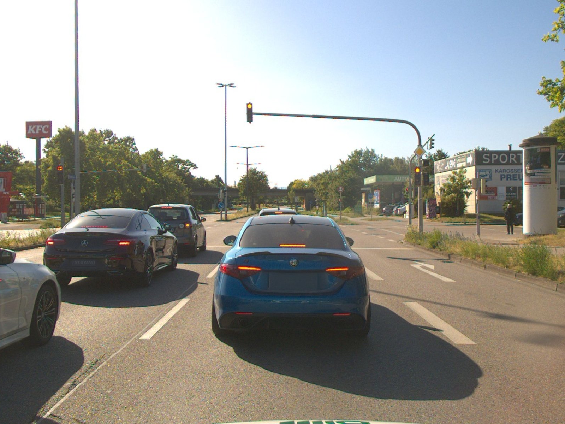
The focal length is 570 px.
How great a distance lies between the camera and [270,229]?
645 centimetres

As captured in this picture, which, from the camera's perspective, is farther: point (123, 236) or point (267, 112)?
point (267, 112)

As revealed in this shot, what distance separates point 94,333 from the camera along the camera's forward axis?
6998mm

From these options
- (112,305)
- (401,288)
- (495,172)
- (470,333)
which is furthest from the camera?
(495,172)

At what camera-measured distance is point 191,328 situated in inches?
288

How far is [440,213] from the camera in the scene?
5708cm

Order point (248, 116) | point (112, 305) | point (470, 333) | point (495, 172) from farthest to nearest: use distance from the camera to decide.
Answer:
point (495, 172) > point (248, 116) > point (112, 305) > point (470, 333)

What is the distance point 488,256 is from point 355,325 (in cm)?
1115

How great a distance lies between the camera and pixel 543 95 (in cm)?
2688

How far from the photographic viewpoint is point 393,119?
26.2 meters

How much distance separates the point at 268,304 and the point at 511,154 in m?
55.7

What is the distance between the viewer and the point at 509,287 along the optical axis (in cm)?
1153

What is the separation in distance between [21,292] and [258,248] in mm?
2446

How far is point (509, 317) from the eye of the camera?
27.2 ft

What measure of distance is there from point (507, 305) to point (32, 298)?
7.15 metres

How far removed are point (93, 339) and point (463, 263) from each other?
12.4 meters

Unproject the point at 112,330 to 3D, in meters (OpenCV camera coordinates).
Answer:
(-2.10, 1.39, 7.12)

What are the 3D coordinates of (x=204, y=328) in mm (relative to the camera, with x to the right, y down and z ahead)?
(-914, 1303, 6747)

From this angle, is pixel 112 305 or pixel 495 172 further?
pixel 495 172

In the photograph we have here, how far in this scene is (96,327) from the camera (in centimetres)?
731

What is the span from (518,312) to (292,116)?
18.5m

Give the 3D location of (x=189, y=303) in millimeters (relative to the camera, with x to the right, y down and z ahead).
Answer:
(-1490, 1388, 9145)

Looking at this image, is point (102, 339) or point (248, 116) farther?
point (248, 116)
